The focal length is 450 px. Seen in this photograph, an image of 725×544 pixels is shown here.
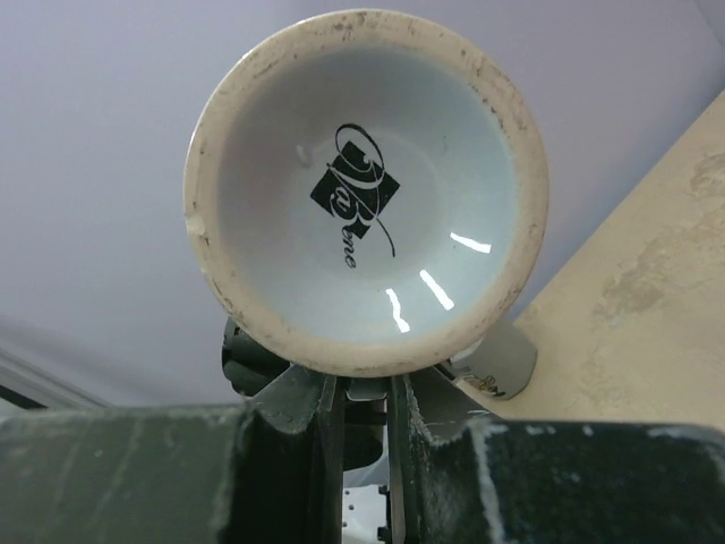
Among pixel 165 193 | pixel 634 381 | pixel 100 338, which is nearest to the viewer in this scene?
pixel 634 381

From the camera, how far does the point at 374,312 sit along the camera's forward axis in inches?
3.50

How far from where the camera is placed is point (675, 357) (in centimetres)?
48.9

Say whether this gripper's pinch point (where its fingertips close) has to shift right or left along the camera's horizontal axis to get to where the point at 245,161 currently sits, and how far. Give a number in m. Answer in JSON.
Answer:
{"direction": "left", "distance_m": 0.022}

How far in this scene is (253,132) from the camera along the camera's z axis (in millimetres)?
80

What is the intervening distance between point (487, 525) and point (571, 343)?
2.123 ft

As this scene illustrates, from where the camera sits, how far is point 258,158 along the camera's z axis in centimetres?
8.3

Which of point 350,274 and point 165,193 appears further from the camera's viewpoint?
point 165,193

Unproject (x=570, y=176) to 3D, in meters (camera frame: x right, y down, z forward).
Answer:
(0.318, -0.164, 0.709)

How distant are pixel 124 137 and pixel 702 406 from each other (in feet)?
2.42

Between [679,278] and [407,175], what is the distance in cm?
58.8

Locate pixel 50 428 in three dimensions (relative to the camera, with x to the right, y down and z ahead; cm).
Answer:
(-2.4, 1.1, 3.3)

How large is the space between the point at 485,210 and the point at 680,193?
0.68m

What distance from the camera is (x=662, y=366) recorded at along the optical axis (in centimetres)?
49.6

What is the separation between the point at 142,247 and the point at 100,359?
0.621 ft

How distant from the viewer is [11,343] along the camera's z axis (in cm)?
63.2

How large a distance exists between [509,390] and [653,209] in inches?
13.29

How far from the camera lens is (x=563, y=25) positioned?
63.1 centimetres

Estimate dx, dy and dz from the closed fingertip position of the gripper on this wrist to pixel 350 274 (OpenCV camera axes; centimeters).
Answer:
(-0.3, -1.9, -5.8)

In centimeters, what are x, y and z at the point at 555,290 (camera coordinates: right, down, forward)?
(29.2, 1.9, 70.4)

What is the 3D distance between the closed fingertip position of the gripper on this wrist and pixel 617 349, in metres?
0.51

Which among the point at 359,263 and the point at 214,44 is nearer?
the point at 359,263

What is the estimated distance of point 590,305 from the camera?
0.63m

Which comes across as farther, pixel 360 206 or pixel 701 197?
pixel 701 197

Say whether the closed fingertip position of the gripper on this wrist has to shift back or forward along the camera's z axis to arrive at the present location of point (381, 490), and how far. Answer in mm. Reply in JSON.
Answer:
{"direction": "forward", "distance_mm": 335}

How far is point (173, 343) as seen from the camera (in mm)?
676

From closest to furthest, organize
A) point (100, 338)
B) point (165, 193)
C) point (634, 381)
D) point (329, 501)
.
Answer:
point (329, 501) < point (634, 381) < point (165, 193) < point (100, 338)
